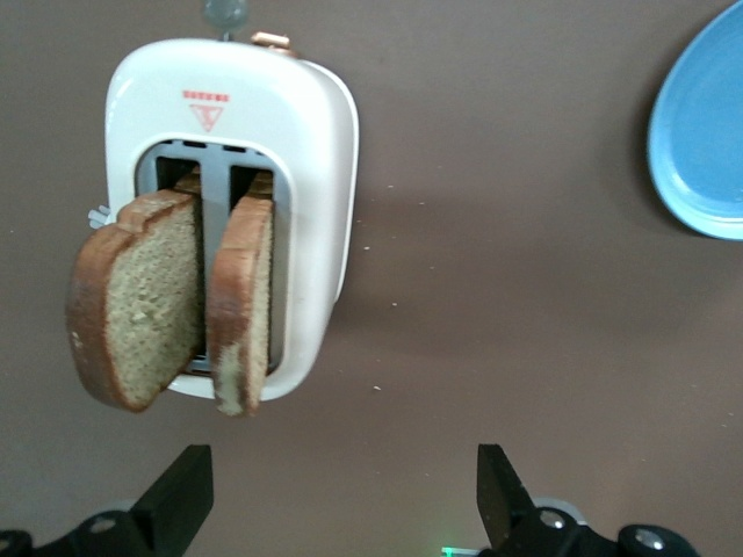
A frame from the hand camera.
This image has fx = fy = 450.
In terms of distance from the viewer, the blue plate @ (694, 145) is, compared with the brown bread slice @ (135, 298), farther.
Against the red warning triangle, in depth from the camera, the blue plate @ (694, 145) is farther.
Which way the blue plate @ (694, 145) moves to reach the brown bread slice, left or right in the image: left.
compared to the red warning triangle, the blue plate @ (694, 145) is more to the right in this shot.
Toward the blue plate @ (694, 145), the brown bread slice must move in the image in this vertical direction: up.
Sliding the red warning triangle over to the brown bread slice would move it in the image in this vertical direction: down.
